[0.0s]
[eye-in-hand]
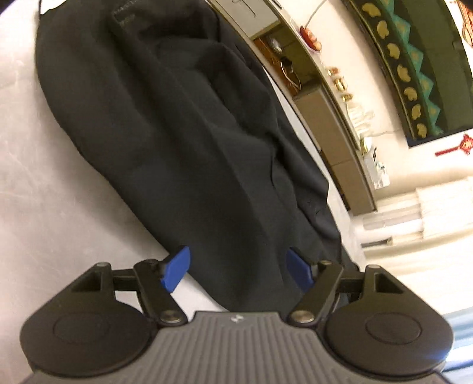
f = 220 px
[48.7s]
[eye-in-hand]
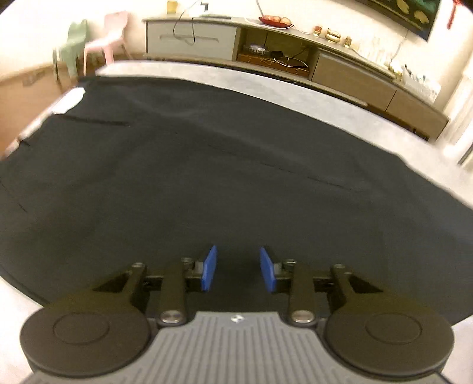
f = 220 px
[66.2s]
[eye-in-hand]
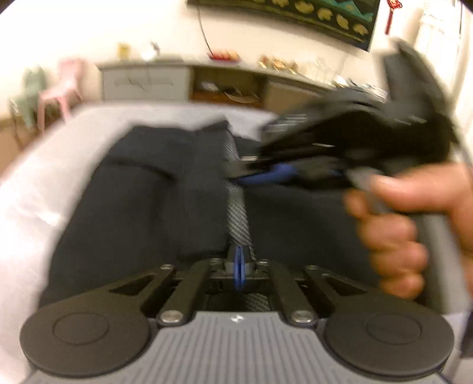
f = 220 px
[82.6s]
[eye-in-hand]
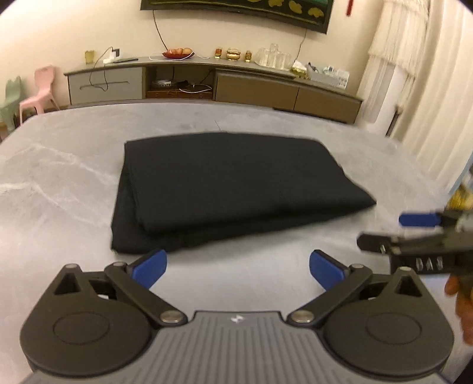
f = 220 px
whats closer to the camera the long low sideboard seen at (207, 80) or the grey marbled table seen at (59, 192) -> The grey marbled table
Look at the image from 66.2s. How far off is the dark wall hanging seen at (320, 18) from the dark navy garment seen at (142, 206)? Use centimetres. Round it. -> 178 cm
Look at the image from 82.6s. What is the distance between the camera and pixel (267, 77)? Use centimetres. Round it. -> 135 cm
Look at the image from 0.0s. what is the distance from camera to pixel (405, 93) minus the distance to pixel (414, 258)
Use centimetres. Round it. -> -54 cm
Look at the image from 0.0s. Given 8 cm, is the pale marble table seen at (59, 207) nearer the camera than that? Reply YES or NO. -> NO
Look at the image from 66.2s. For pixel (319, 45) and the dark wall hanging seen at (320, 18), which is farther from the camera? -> Pixel (319, 45)
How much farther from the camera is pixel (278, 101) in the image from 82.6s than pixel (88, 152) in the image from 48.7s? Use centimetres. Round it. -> 125 cm
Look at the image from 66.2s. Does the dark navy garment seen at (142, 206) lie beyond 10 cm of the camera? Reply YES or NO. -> YES
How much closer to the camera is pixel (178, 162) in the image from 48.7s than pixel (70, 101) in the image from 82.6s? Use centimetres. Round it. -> 99 cm
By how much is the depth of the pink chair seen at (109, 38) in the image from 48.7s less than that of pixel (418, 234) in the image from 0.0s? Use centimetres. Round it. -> 41 cm
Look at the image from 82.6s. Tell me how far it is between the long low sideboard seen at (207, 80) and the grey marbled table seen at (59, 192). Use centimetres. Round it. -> 156 cm
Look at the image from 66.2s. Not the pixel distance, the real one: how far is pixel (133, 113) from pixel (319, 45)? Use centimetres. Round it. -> 170 cm
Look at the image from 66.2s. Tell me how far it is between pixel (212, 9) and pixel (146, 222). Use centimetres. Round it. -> 172 cm
